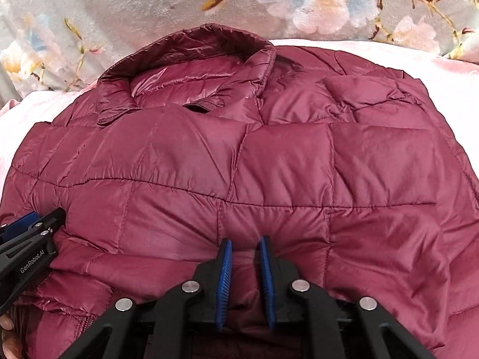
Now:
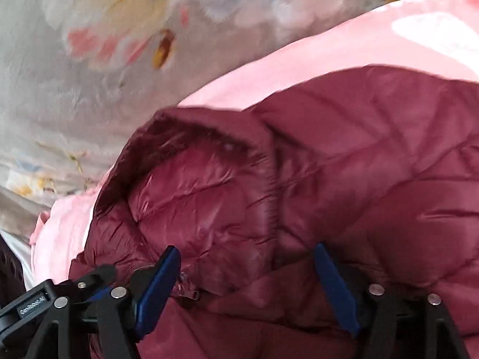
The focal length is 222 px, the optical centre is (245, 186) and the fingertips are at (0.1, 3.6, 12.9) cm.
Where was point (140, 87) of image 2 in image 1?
[181, 16]
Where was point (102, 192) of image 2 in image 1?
[117, 64]
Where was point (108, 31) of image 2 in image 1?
out of view
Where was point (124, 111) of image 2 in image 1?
[156, 28]
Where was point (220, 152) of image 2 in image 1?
[233, 63]
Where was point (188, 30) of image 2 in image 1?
out of view
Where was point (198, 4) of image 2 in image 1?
out of view
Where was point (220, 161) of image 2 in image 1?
[231, 67]
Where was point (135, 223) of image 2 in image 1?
[132, 97]
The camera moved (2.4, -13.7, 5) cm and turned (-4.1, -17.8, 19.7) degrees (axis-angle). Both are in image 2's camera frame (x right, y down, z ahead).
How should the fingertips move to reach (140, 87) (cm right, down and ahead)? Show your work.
Same point in image 1: (181, 16)
Lens distortion: too large to triangulate
Estimated depth ≈ 24.1 cm
Right of the camera ≈ -13.5 cm
Down from the camera ≈ -12.7 cm
Offset = (right, down, depth) - fingertips = (-13.5, -12.7, 24.1) - (0.1, 3.6, 12.9) = (-13.6, -16.3, 11.2) cm
Between the fingers? no
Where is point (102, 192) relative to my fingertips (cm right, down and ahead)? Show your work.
Same point in image 1: (117, 64)
Lens distortion: too large to triangulate
Estimated depth ≈ 21.1 cm
Right of the camera ≈ -16.1 cm
Down from the camera ≈ 0.7 cm
Offset = (right, down, depth) - fingertips = (-16.1, 0.7, 21.1) - (0.1, 3.6, 12.9) = (-16.2, -2.9, 8.2) cm
Between the fingers? no
